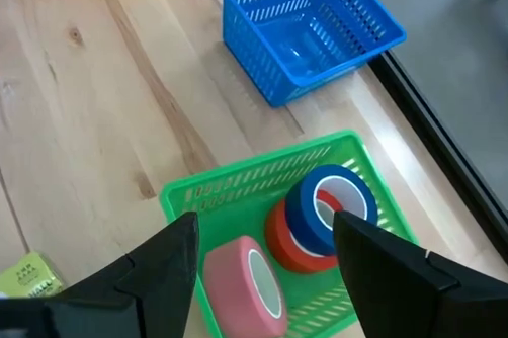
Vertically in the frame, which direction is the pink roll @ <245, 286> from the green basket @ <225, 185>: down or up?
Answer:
down
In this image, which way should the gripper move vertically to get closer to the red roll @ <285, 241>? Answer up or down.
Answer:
down
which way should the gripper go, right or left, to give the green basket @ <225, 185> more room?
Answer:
right
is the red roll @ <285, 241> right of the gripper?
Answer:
Yep.
